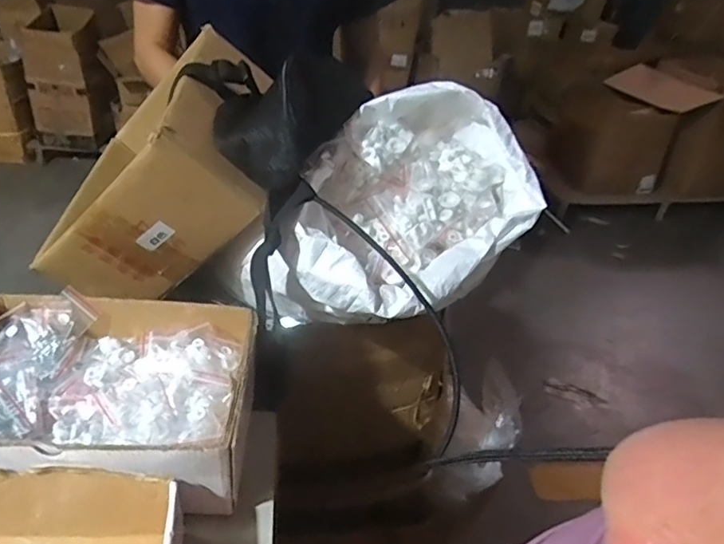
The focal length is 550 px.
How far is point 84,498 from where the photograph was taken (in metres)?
0.397

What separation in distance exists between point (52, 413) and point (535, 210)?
0.492m

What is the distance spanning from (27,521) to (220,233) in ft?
0.972

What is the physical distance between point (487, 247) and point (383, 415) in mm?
264

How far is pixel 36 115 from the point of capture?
2.484 meters

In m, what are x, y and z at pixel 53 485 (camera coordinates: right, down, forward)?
(-0.228, 0.157, 0.390)

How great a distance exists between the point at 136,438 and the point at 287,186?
9.85 inches

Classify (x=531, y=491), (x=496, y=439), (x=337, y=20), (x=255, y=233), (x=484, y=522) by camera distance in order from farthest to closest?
(x=531, y=491)
(x=484, y=522)
(x=337, y=20)
(x=496, y=439)
(x=255, y=233)

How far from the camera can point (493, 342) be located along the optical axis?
189.2cm

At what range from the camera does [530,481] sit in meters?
1.447

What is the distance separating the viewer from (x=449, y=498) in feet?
2.697

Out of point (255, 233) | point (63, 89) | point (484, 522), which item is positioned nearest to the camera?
point (255, 233)

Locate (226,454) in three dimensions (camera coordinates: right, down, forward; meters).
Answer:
(-0.099, 0.133, 0.391)

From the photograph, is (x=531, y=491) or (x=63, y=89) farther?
(x=63, y=89)

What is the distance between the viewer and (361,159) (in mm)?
591

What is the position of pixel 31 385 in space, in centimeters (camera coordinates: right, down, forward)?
(-28.1, 9.7, 45.2)

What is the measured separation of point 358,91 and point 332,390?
76.7 centimetres

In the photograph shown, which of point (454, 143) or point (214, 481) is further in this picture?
point (454, 143)

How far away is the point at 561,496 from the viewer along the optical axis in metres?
1.414

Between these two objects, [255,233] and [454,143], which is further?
[454,143]

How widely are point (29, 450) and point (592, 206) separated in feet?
8.999

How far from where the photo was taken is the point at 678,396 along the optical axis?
6.196ft

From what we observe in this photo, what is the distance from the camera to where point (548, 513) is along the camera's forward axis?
1369 millimetres
